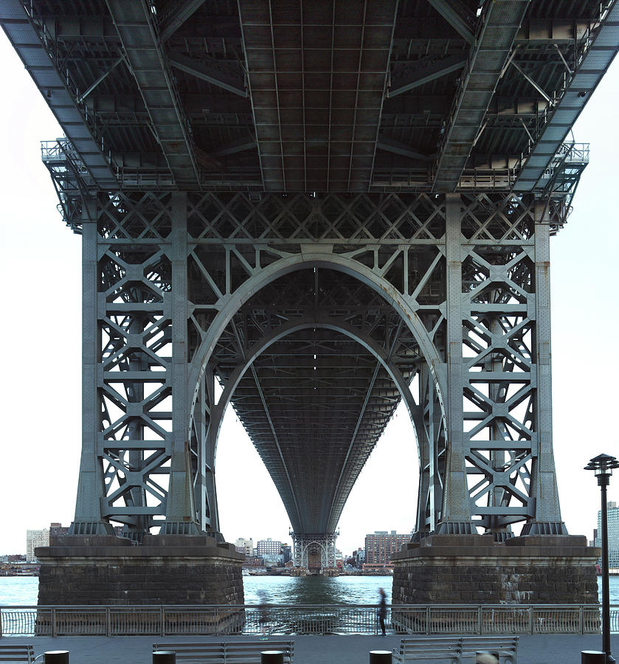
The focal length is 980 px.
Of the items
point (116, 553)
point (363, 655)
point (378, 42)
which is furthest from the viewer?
point (116, 553)

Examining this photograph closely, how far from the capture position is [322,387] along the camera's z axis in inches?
2628

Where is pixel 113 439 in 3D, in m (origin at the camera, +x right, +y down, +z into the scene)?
(-7.23, 3.97, 36.28)

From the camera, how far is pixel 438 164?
33406 millimetres

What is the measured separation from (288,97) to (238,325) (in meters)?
20.6

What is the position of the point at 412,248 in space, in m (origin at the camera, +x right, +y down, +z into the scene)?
(3.77, -3.07, 36.03)

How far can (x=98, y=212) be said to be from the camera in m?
35.6

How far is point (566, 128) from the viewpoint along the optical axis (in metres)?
31.6

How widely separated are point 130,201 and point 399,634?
18.3m

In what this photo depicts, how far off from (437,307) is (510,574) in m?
9.60

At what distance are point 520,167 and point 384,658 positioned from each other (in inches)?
926

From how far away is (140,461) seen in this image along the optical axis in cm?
3694

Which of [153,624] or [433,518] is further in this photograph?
[433,518]

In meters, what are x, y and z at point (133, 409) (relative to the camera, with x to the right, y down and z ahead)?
(-6.15, 2.71, 34.22)

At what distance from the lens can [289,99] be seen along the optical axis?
94.2 feet

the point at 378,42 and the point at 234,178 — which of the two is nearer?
the point at 378,42

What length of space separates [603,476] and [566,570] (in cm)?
1495

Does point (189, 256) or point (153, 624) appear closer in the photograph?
point (153, 624)

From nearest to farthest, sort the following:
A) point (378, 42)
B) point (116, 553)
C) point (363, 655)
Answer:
point (363, 655) → point (378, 42) → point (116, 553)

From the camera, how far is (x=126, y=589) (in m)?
31.2

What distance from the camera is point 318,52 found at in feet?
87.2

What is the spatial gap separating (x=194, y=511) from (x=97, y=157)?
12470 millimetres

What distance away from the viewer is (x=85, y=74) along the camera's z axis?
3102 centimetres
